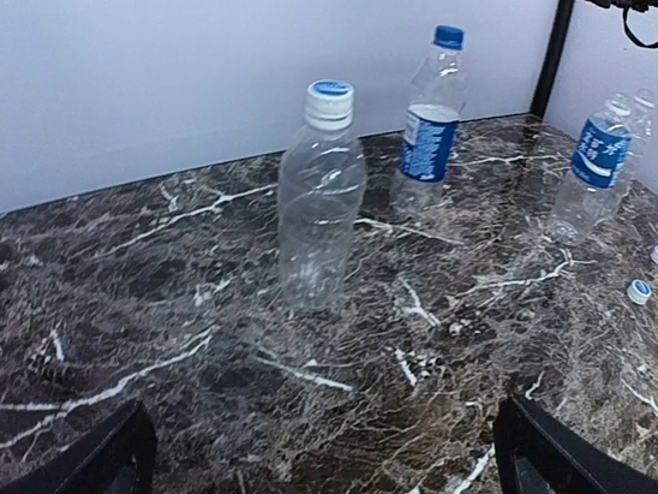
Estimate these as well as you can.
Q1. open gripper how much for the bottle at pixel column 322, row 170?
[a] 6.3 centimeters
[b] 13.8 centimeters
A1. a

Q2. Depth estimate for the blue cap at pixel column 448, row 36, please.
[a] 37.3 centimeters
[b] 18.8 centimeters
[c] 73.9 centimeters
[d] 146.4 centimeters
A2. a

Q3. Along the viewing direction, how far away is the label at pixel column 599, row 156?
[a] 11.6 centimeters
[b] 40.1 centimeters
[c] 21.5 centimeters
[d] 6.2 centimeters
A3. b

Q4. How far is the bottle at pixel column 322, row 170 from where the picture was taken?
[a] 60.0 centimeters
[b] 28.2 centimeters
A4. b

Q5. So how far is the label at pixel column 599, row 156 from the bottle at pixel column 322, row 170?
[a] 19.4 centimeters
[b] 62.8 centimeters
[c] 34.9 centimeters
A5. c

